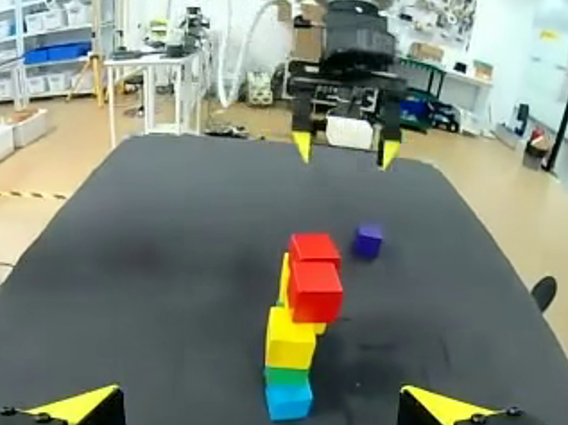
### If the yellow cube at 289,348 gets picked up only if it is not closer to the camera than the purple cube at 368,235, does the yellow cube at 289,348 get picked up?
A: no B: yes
A

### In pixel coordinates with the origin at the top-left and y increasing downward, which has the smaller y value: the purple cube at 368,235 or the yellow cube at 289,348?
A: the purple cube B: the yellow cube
A

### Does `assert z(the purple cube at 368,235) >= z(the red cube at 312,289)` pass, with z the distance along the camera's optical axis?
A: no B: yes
B

